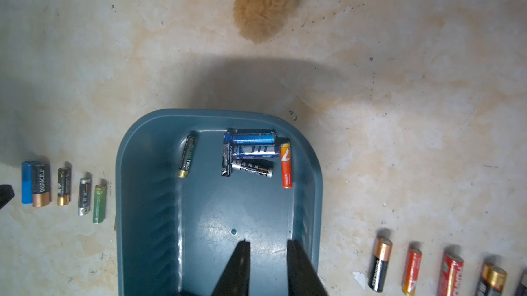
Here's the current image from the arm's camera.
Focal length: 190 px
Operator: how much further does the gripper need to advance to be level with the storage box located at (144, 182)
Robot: 8.1 centimetres
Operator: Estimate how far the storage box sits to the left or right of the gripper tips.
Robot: left 11.1 centimetres
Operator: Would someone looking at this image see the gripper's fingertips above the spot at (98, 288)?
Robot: yes
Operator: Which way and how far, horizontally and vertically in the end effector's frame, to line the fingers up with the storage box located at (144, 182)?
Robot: left 11.1 centimetres, down 2.2 centimetres
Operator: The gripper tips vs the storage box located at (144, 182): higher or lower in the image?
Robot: lower
